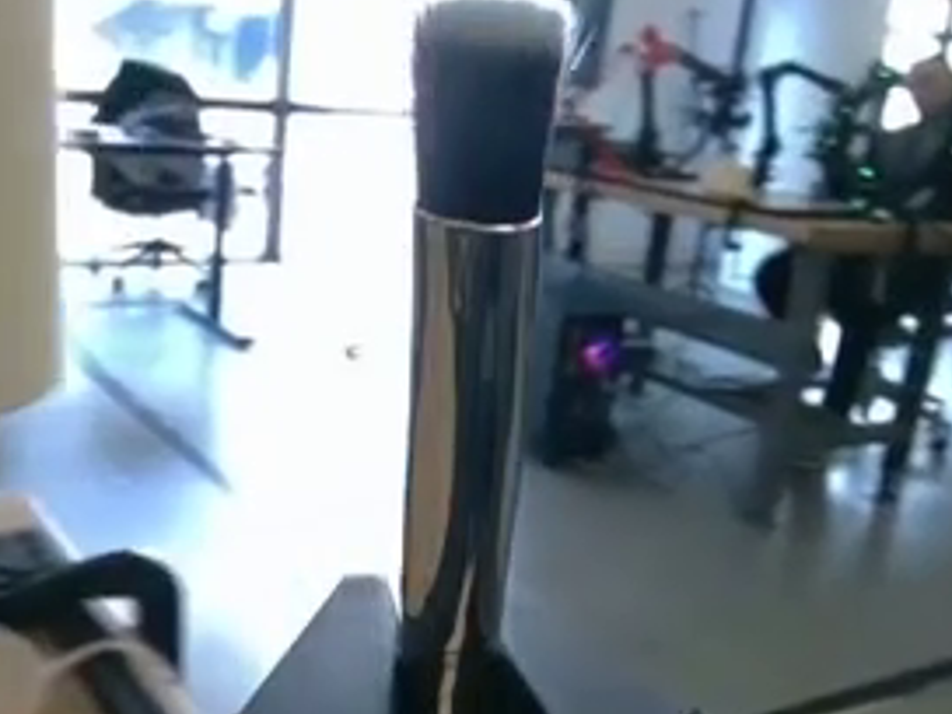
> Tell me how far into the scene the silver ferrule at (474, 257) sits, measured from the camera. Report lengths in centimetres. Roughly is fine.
I'd estimate 8 cm.
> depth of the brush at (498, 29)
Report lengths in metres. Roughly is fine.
0.07 m or so.
